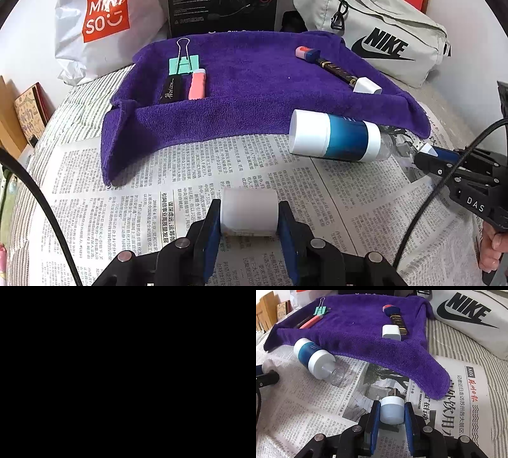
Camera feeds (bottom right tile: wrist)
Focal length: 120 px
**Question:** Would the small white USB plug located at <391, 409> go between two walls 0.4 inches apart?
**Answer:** No.

